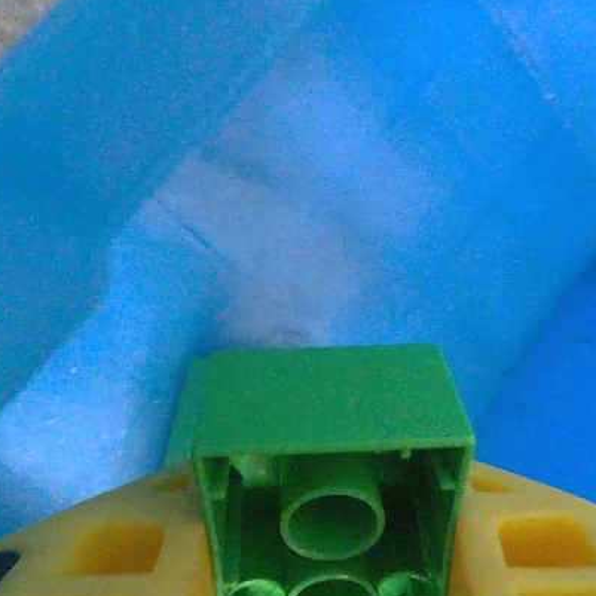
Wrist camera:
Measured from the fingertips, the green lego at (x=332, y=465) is 2.2 cm away.
